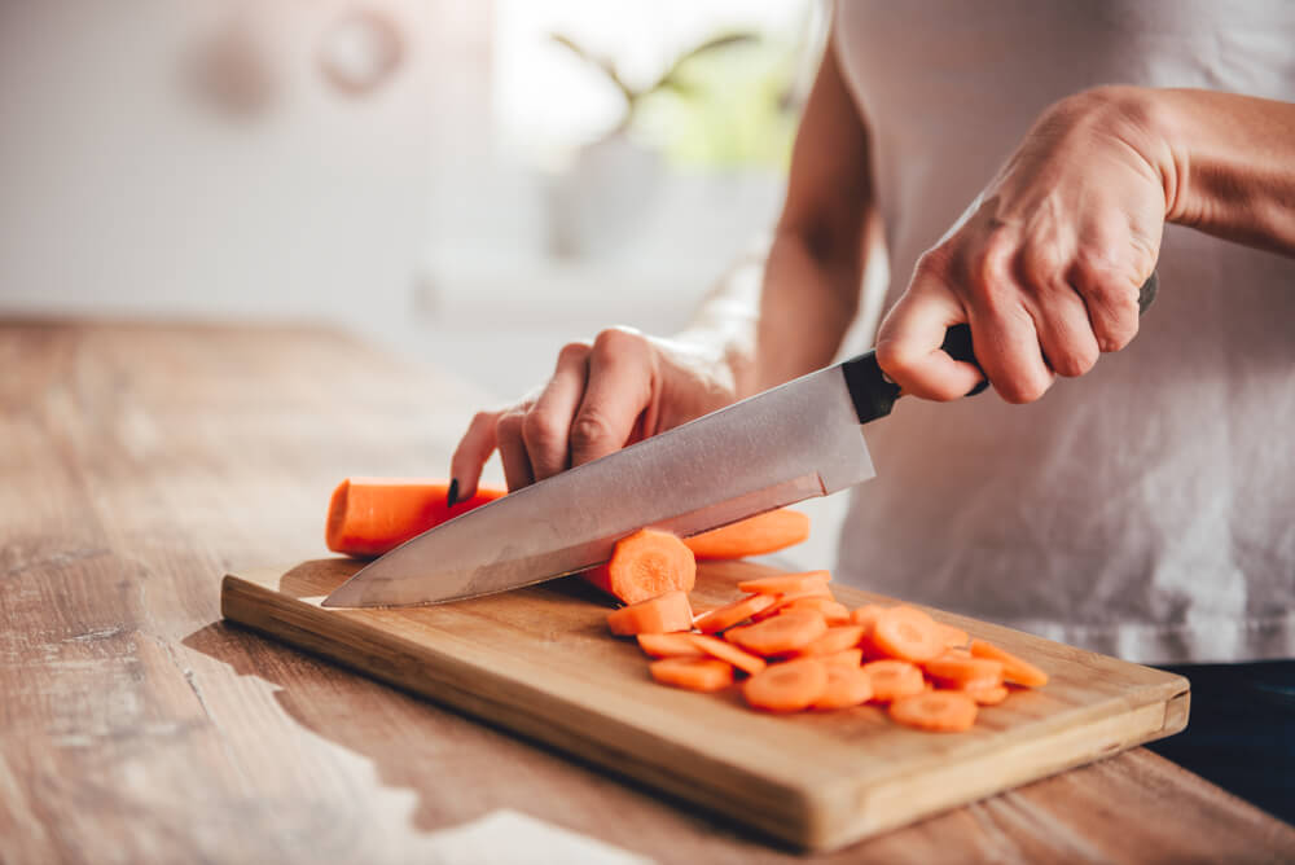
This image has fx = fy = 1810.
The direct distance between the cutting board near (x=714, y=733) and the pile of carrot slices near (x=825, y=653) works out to 0.056 m.
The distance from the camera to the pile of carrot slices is 0.586 m.
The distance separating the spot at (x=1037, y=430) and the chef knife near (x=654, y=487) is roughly 0.203 m.
